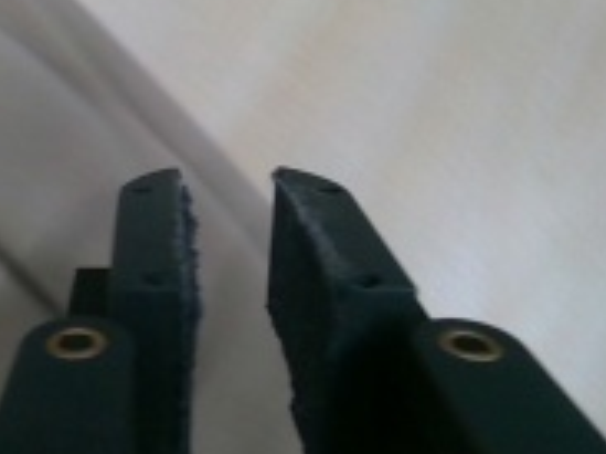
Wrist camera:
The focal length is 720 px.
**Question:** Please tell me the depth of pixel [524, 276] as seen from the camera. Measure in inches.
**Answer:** 6.5

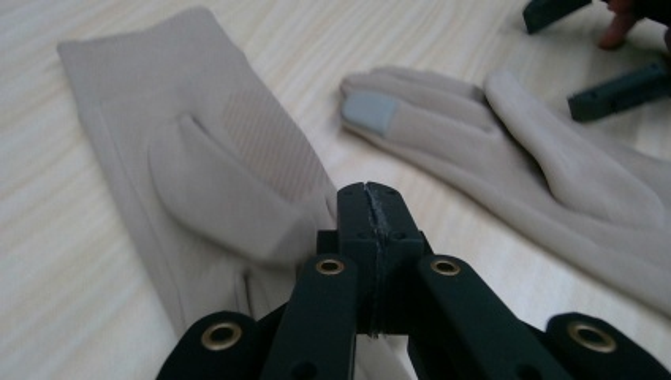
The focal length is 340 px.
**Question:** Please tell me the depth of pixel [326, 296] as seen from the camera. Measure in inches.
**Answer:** 2.5

